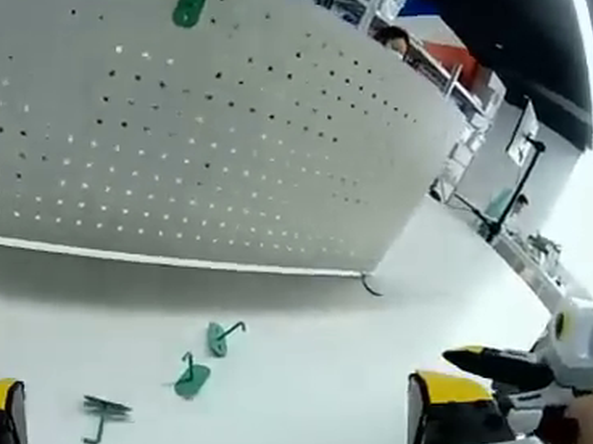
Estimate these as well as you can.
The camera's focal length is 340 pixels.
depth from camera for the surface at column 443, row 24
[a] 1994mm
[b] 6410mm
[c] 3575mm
c
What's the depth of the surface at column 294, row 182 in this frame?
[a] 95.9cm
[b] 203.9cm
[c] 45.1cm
c
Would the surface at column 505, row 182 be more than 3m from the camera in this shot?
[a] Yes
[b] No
a
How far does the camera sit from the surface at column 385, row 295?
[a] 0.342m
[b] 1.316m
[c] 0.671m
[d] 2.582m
c
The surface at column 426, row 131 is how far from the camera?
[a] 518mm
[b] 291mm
a
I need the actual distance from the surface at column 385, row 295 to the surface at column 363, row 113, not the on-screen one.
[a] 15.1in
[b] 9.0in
a
